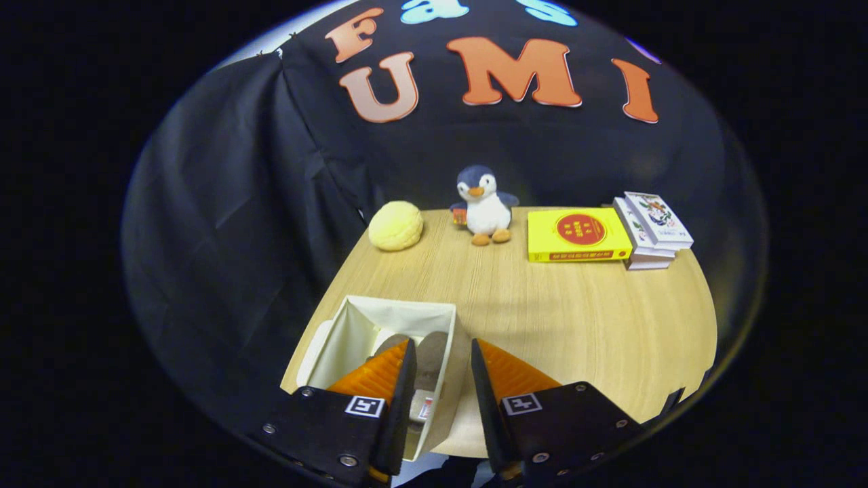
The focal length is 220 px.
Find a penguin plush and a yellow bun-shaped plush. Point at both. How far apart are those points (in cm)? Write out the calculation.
Penguin plush: pixel (483, 207), depth: about 54.9 cm
Yellow bun-shaped plush: pixel (395, 224), depth: about 59.0 cm
Gap in the image plane: about 23.7 cm
Depth gap = 59.0 - 54.9 = 4.1 cm
Distance = sqrt(gap in the image plane^2 + depth gap^2) = sqrt(23.7^2 + 4.1^2) = 24.1 cm
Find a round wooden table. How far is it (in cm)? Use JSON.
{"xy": [563, 325], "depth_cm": 37.1}
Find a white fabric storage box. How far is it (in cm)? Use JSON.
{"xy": [400, 306], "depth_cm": 31.0}
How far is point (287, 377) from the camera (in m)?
0.37
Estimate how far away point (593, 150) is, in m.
0.51
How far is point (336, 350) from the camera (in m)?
0.31
